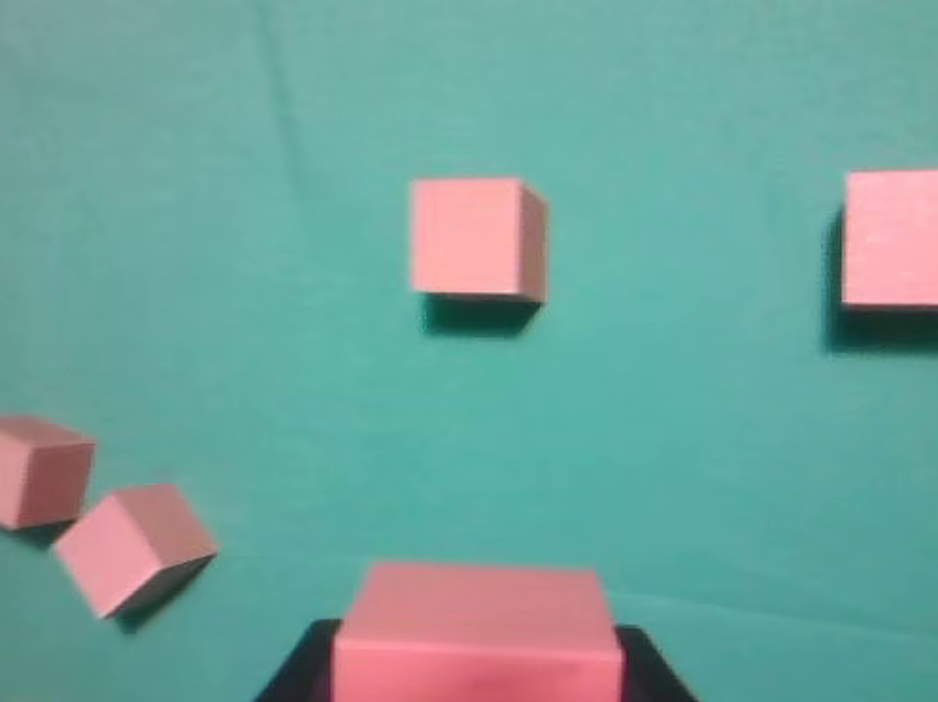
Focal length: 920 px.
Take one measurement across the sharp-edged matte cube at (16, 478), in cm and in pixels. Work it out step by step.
True span ≈ 4.1 cm
Edges: (5, 527), (32, 417)
Apparent span = √((32 - 5)² + (527 - 417)²) = 113 px
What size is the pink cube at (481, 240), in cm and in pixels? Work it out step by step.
True span ≈ 3.9 cm
Edges: (412, 240), (546, 240)
Apparent span = 546 - 412 = 134 px
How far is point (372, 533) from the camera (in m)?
0.292
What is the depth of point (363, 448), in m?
0.291
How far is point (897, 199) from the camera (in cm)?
21.1
